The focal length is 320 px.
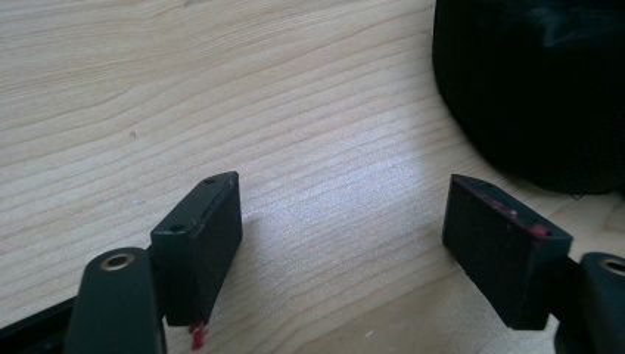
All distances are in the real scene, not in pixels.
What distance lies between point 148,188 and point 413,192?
0.373 ft

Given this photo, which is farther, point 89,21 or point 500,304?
point 89,21

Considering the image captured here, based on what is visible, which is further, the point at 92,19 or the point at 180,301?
the point at 92,19

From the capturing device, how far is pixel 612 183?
0.147m

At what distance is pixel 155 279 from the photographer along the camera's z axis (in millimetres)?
66

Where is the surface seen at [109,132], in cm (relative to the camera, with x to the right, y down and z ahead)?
(-8.6, -1.9, 13.5)

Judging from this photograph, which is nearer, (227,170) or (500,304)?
(500,304)

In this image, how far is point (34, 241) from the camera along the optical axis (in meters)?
0.109

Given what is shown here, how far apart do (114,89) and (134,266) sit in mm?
115

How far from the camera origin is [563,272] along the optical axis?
0.226ft

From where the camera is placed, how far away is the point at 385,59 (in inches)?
7.01

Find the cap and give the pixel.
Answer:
(531, 81)

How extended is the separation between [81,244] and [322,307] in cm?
8.9

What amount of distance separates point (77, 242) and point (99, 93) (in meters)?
0.068

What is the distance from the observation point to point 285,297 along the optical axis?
119 millimetres

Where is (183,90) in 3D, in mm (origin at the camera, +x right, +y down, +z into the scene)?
(-61, -41, 150)

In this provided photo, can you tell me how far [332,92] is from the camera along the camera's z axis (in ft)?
0.535

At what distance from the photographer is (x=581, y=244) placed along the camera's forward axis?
146 mm
